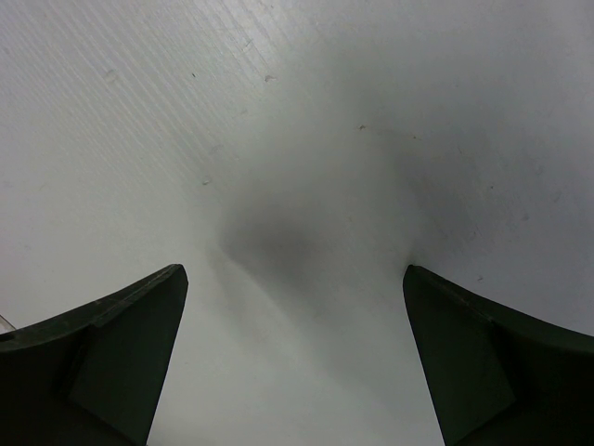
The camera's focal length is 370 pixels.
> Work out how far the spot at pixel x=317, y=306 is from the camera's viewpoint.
about 17.3 centimeters
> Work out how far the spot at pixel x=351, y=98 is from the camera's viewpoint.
about 12.1 centimeters
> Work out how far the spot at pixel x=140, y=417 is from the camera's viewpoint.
about 10.7 centimeters
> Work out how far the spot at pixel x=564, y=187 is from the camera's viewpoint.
about 11.8 centimeters
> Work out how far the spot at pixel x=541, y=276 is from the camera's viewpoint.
about 13.6 centimeters
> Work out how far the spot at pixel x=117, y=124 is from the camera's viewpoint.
about 15.0 centimeters
